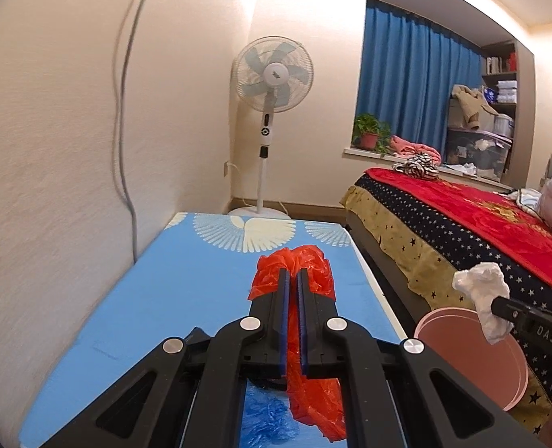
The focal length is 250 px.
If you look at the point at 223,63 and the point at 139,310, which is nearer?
the point at 139,310

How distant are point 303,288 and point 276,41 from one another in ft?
4.408

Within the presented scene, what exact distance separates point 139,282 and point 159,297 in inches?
2.20

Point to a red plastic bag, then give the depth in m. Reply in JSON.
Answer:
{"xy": [314, 392], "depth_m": 0.103}

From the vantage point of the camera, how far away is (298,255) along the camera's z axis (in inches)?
5.76

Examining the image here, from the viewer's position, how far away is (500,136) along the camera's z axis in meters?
1.646

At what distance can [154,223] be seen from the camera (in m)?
0.529

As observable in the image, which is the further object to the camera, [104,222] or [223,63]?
[223,63]

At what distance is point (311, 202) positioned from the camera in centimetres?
173.6

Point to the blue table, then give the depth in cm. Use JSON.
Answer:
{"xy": [181, 272], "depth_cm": 42.7}

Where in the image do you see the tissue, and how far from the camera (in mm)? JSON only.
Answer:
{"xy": [483, 288], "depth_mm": 175}

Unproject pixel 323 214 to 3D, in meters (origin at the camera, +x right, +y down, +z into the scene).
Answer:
(0.337, -0.066, 1.728)

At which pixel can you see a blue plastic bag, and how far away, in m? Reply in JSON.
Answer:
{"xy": [267, 422], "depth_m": 0.185}

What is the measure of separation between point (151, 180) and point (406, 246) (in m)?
0.739

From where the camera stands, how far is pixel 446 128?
204.0 centimetres

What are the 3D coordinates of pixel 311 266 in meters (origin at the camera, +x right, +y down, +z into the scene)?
(0.020, 0.024, 0.140)

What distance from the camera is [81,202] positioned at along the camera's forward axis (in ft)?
0.864

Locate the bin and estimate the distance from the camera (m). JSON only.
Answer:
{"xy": [475, 356], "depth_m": 0.326}

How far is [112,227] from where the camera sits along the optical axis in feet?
1.157

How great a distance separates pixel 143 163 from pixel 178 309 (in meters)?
0.290

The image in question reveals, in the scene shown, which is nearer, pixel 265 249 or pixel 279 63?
pixel 265 249

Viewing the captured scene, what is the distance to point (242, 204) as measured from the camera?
167.9 cm
